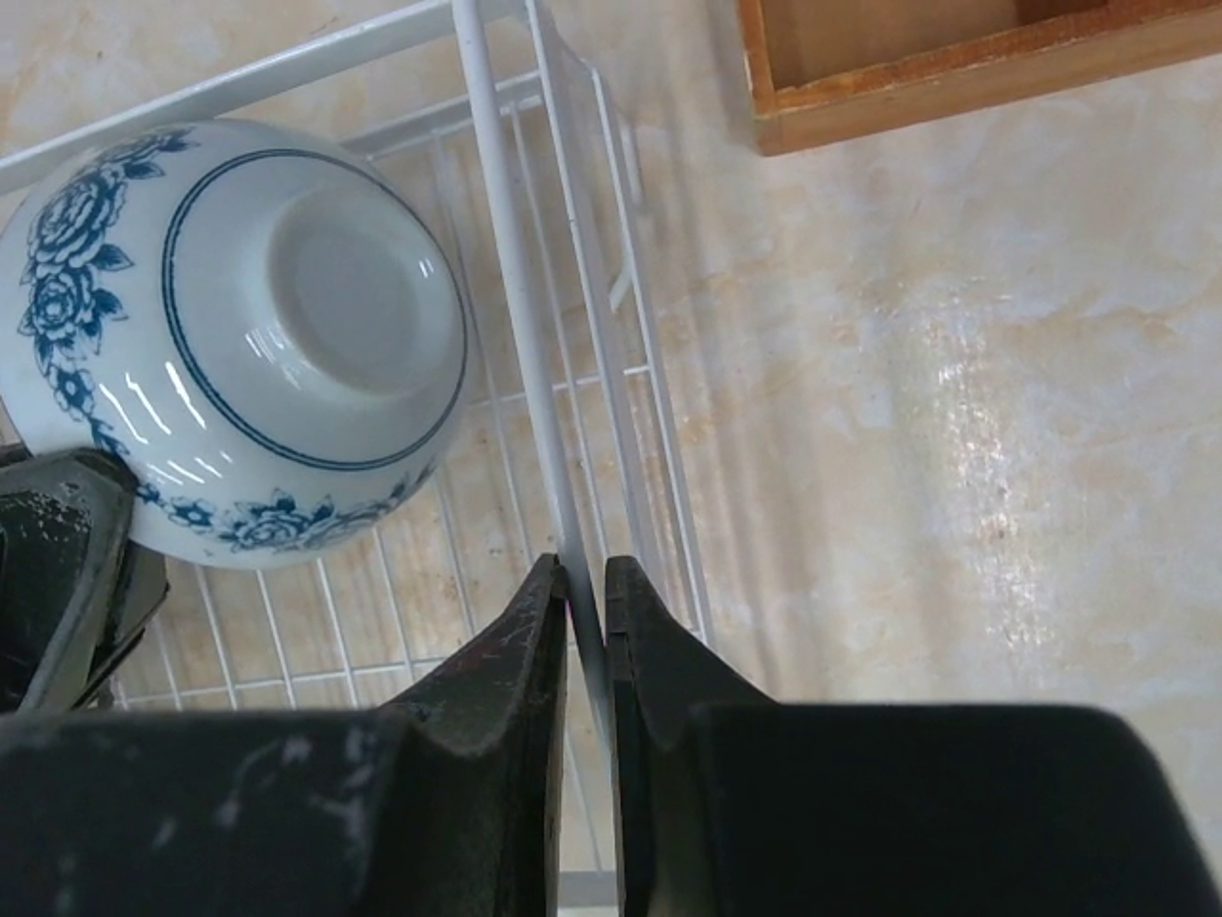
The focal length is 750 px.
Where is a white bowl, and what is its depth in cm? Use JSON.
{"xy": [231, 310], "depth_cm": 16.1}
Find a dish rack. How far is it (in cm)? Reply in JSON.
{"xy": [613, 486], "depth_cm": 28.1}
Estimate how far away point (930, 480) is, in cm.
25.4
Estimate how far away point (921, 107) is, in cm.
21.9
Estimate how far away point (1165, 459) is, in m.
0.236
